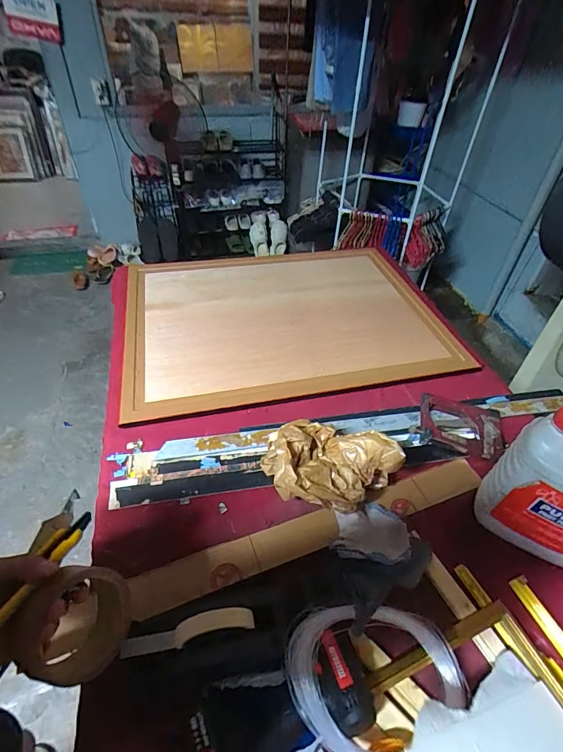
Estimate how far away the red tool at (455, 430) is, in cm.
79.3
